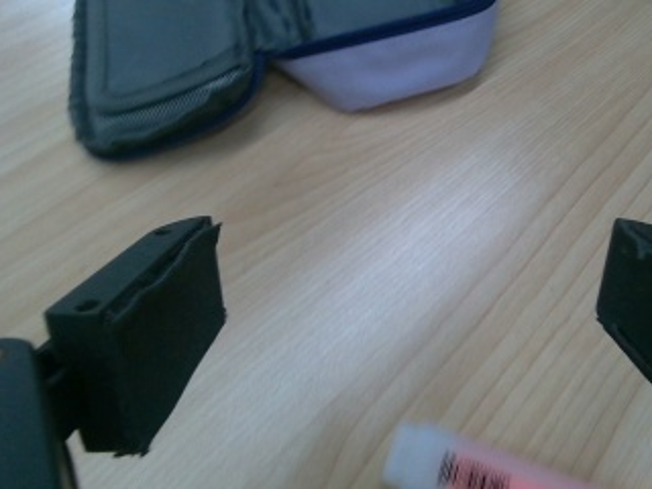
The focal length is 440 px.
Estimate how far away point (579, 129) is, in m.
0.234
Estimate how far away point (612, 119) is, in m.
0.238
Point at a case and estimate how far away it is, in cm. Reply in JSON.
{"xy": [172, 58], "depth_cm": 22.0}
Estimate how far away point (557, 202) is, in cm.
21.2
